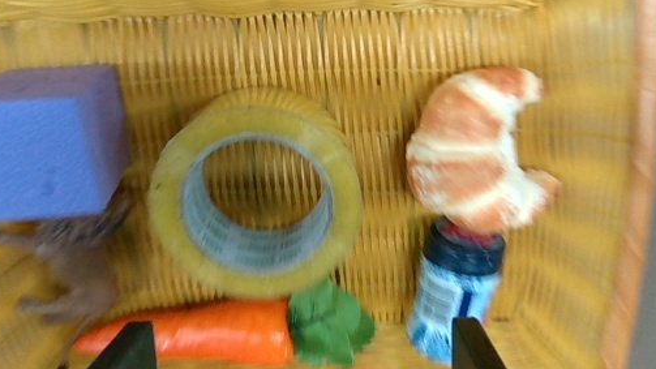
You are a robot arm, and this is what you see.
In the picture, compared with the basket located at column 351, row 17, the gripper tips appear lower.
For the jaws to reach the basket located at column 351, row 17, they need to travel 0.020 metres right, 0.116 metres up and 0.137 metres forward.
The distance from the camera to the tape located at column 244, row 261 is 0.288 metres.
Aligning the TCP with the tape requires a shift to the left.
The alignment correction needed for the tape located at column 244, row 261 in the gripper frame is 0.042 metres left and 0.022 metres down.
